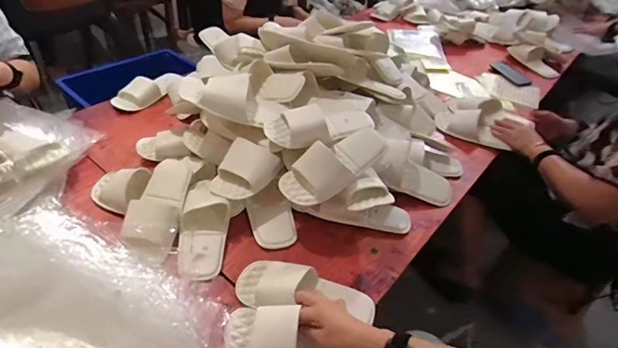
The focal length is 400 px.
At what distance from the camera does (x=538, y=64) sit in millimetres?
1424

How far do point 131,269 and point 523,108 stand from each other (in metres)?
1.098

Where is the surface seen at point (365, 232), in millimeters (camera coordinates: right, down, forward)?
(113, 117, 796)

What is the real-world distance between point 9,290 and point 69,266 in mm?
79

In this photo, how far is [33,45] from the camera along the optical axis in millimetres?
1827

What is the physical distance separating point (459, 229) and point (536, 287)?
257mm

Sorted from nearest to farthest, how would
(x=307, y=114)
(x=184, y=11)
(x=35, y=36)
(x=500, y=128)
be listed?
1. (x=307, y=114)
2. (x=500, y=128)
3. (x=35, y=36)
4. (x=184, y=11)

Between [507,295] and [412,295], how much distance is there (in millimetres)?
274

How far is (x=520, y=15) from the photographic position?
1556 mm

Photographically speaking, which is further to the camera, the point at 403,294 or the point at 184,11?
the point at 184,11

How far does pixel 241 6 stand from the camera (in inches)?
54.55

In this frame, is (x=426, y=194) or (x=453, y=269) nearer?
(x=426, y=194)

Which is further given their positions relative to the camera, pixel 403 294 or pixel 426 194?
pixel 403 294

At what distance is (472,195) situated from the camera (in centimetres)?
108.8

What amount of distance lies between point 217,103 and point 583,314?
3.602 feet

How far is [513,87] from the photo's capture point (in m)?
1.301

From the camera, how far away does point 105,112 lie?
1006 mm

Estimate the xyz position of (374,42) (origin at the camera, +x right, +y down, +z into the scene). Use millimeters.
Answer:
(165, -332, 1001)

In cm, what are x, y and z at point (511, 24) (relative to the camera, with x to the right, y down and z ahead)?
(79.7, -58.7, 155.8)

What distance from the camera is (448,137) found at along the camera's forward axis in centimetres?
108.8

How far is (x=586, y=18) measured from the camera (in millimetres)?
1709

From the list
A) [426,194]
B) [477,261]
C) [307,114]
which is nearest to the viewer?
[307,114]

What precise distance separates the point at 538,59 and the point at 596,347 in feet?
3.149
